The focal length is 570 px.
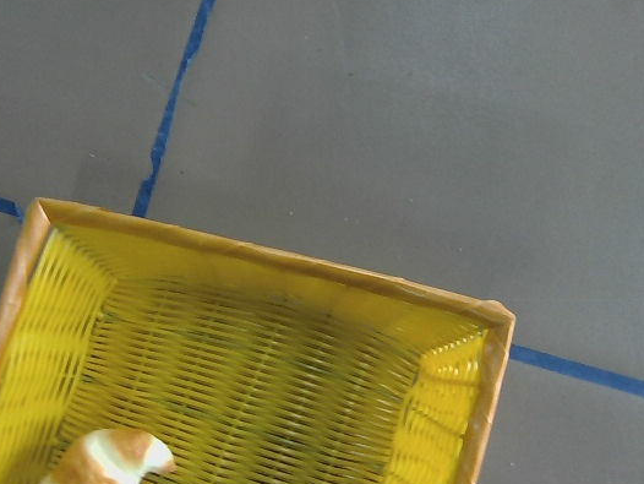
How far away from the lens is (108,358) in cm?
37.7

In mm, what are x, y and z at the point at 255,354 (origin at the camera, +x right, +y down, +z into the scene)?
(-44, 74, 370)

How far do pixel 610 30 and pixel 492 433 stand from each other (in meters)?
0.284

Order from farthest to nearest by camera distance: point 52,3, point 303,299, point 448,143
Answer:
1. point 52,3
2. point 448,143
3. point 303,299

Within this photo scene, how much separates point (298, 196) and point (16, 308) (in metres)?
0.186

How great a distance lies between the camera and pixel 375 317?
356 mm

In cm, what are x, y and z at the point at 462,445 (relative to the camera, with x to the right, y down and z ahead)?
(7.7, 11.2, 31.3)

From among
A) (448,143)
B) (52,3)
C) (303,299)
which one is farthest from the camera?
(52,3)

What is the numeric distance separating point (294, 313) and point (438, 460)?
0.125 m

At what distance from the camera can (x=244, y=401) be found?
14.43 inches

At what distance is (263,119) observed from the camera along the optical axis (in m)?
0.398

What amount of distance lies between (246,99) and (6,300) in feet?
0.657

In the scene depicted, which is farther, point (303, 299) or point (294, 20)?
point (294, 20)

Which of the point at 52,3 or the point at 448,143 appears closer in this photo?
the point at 448,143

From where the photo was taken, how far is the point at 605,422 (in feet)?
1.203

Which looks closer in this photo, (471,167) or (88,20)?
(471,167)

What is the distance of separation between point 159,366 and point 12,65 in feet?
0.811

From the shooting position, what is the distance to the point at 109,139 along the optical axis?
1.321 ft

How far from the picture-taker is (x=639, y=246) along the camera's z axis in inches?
14.77

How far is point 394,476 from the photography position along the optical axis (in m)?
0.356

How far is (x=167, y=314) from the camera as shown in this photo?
0.377 metres

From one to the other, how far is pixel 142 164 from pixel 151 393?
158mm

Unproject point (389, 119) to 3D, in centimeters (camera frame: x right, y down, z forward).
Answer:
(4.7, -8.5, 39.2)
